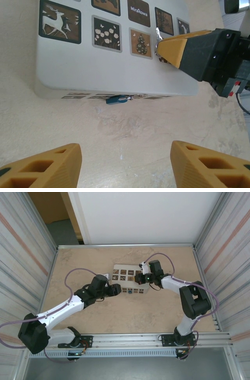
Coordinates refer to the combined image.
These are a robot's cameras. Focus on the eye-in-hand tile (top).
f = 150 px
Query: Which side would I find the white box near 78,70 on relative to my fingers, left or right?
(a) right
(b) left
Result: b
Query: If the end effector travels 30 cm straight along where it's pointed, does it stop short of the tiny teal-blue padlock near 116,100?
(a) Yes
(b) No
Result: b
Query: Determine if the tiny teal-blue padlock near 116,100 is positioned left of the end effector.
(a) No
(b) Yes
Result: b
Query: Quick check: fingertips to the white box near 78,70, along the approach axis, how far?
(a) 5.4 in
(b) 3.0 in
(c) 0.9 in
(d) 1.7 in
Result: b
